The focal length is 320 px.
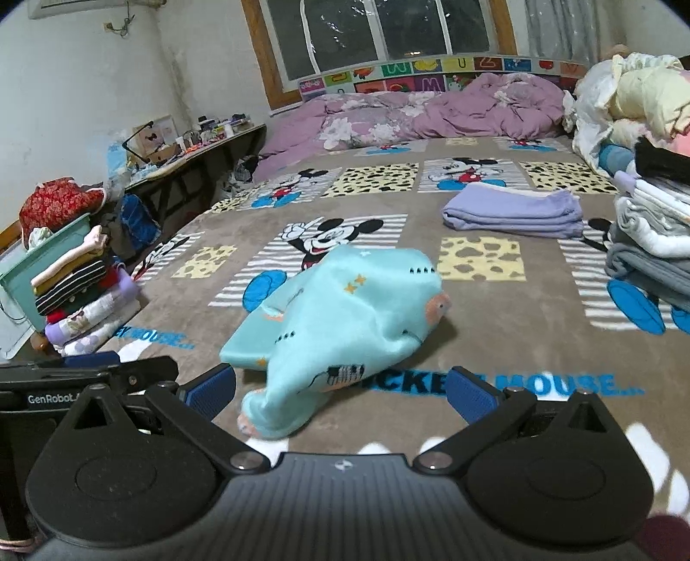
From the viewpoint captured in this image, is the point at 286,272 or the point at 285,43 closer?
the point at 286,272

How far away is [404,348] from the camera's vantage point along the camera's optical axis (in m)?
0.328

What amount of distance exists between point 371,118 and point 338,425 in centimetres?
150.4

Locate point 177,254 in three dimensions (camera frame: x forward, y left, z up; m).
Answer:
(0.815, 0.460, 0.104)

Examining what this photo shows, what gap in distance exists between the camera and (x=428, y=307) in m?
0.320

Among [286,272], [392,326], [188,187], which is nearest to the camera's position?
[392,326]

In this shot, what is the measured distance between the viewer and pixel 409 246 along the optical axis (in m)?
0.564

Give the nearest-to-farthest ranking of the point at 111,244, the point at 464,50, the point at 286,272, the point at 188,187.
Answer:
1. the point at 286,272
2. the point at 111,244
3. the point at 464,50
4. the point at 188,187

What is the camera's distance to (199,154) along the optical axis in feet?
4.848

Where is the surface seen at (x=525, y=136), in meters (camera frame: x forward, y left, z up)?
(1.100, -0.795, 0.666)

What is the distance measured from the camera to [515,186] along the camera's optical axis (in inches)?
27.85

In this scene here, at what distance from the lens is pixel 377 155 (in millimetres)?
1214

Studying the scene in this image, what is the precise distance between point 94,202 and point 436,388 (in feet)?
4.822

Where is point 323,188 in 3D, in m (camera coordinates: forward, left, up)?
(0.983, 0.055, 0.325)

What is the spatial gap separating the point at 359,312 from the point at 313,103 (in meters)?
1.679

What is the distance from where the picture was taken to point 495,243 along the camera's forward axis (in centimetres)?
51.8

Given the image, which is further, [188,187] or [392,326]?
[188,187]

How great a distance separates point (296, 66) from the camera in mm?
1635

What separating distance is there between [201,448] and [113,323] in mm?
653

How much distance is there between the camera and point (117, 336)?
0.533m

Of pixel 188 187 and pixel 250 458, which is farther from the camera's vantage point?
pixel 188 187

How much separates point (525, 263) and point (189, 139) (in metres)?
2.163

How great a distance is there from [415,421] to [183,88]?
261.6cm
